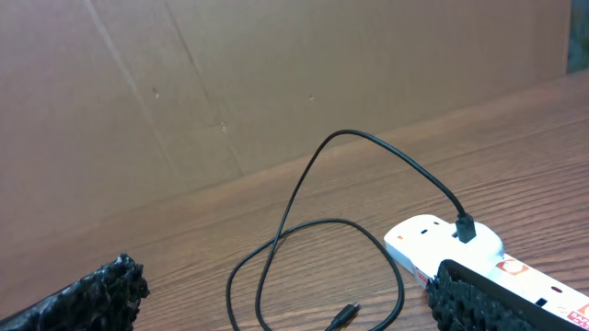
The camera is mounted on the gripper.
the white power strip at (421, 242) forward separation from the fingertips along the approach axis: 0.16 m
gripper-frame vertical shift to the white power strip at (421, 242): 0.12 m down
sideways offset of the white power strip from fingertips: 0.12 m right
